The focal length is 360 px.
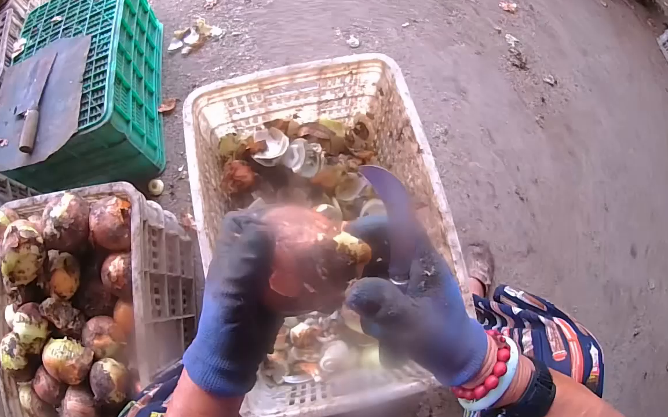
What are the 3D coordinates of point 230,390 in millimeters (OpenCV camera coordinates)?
(-81, 144, 249)

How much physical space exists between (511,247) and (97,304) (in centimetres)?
89.9

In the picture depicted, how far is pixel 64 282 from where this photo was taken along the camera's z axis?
0.453 m

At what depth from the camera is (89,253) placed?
467 millimetres

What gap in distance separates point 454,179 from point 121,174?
0.789m

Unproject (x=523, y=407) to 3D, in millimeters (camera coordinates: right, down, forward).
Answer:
(163, 160, 234)

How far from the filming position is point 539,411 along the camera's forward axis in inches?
9.10

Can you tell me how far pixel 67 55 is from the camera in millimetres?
558

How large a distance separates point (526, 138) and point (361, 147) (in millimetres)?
516

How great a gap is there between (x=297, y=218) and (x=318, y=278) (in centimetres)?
4.7

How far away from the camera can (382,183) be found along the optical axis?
0.761 feet

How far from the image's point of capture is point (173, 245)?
634mm

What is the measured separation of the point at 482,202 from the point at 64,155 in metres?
0.933

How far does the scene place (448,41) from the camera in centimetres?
96.0

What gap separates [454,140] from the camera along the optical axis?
0.869 meters

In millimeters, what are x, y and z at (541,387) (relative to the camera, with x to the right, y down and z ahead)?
(179, 143, 234)

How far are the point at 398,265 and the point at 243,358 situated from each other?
13.9cm

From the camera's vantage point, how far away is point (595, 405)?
0.218 metres
